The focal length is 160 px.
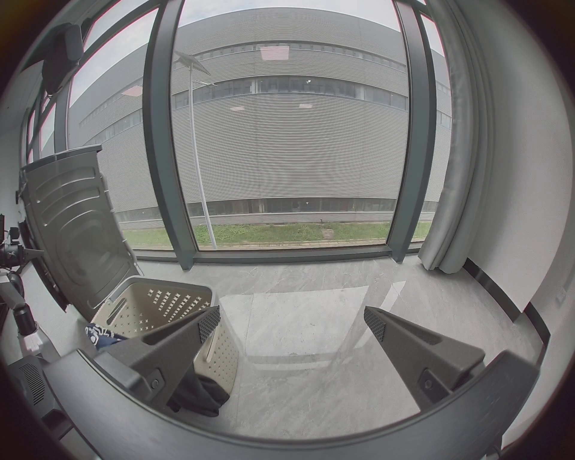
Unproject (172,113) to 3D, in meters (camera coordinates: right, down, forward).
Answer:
(-0.665, -0.672, 0.632)

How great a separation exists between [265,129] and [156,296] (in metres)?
0.890

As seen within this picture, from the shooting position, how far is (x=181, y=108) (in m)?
0.629

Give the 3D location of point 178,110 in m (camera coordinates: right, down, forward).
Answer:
(-0.621, -0.679, 0.629)

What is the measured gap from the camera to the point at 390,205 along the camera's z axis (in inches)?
37.68

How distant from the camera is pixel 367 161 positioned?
2.705 ft

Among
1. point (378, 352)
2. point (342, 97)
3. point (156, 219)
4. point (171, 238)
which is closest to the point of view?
point (378, 352)

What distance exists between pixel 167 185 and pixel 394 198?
142.4cm

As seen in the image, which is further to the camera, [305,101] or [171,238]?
[171,238]

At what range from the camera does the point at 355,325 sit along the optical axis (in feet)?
1.968

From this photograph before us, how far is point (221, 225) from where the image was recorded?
3.194 feet

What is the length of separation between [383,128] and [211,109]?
972 mm

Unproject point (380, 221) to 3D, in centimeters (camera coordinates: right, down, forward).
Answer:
(66.0, -6.2, 101.0)

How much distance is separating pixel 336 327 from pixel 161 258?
4.129 ft

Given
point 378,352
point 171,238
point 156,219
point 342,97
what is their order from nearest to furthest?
point 378,352
point 342,97
point 171,238
point 156,219

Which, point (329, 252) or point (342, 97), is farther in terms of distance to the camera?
point (329, 252)

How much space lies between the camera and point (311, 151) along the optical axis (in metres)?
0.795

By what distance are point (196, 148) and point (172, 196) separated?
305 mm

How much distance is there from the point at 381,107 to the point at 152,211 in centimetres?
161.7

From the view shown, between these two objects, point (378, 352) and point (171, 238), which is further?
point (171, 238)

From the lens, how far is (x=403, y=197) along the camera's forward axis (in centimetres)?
88.0

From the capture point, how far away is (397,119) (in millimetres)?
699

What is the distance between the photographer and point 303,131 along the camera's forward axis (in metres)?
0.742
